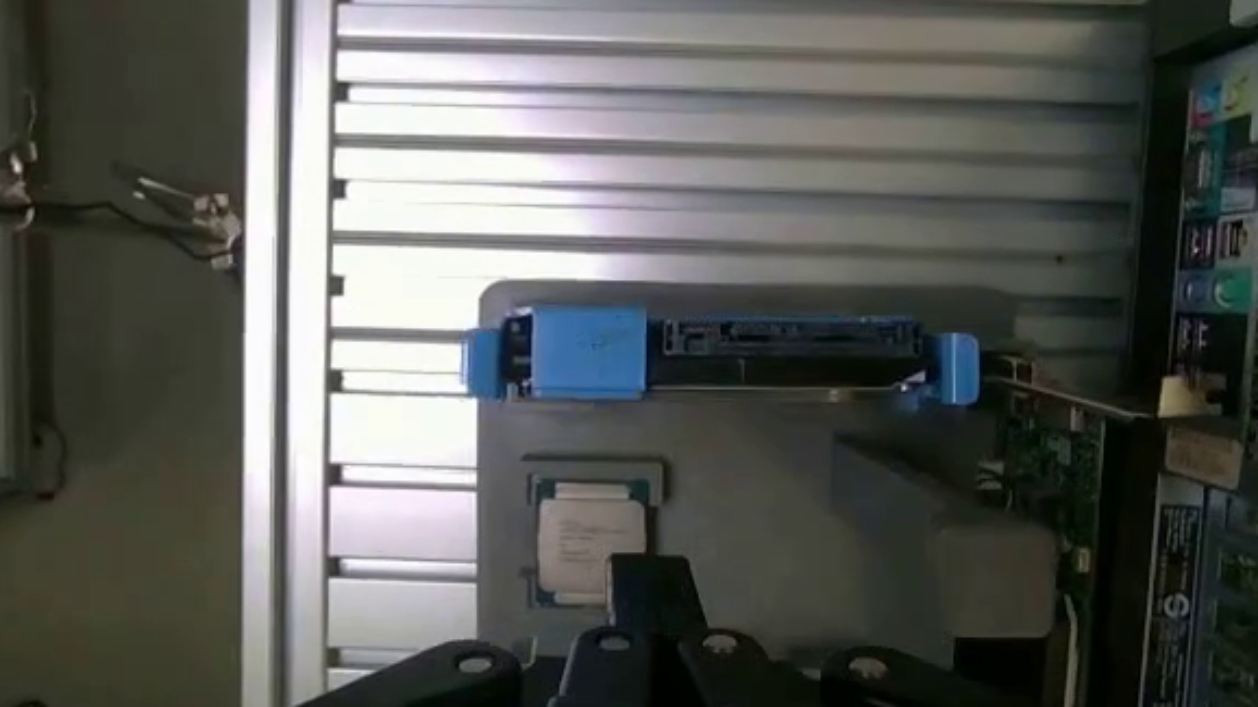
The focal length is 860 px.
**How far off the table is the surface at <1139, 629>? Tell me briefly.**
Measured up from the table, the surface at <1139, 629> is at 19 mm.

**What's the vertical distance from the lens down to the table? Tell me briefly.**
The camera is 356 mm above the table.

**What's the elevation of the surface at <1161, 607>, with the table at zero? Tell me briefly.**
Relative to the table, the height of the surface at <1161, 607> is 20 mm.

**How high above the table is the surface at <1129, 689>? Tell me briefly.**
The surface at <1129, 689> is 18 mm above the table.

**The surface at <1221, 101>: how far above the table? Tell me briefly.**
Relative to the table, the height of the surface at <1221, 101> is 38 mm.

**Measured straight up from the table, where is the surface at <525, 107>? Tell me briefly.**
Relative to the table, the height of the surface at <525, 107> is 0 mm.

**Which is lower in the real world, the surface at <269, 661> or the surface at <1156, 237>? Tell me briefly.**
Of the surface at <269, 661> and the surface at <1156, 237>, the surface at <269, 661> is lower.

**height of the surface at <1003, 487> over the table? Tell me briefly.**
Relative to the table, the height of the surface at <1003, 487> is 46 mm.

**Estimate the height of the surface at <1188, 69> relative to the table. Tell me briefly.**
Relative to the table, the height of the surface at <1188, 69> is 22 mm.

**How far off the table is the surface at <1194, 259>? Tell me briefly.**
Relative to the table, the height of the surface at <1194, 259> is 29 mm.

